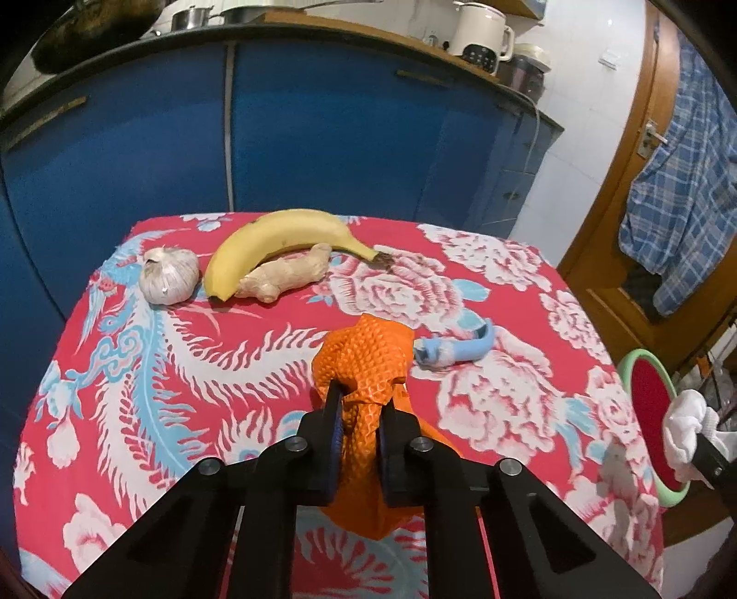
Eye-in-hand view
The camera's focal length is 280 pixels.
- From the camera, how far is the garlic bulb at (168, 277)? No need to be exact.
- 7 inches
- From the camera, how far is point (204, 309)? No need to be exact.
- 8 inches
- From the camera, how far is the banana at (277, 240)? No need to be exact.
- 9 inches
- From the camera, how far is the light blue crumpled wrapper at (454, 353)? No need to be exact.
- 7 inches
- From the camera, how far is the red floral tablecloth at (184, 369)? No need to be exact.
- 6 inches
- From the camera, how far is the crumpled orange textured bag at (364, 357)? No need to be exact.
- 5 inches
